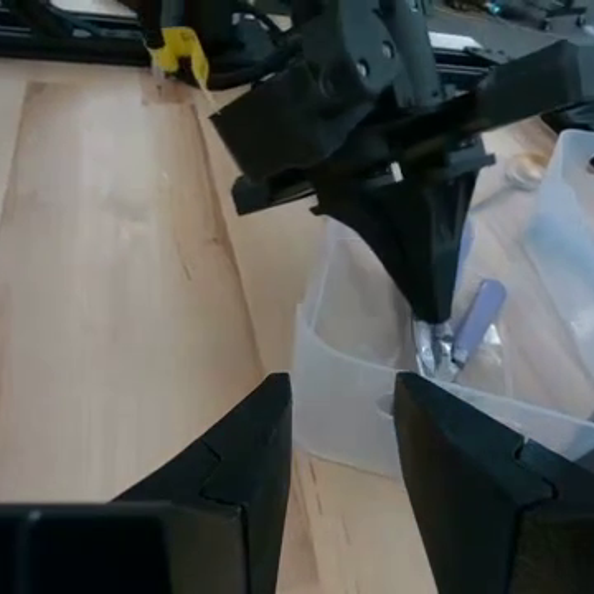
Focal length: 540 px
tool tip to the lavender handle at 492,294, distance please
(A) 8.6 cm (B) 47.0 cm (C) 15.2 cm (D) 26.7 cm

D

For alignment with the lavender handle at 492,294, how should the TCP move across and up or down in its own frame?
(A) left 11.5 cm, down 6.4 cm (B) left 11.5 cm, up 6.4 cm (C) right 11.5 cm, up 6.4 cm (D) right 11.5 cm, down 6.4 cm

D

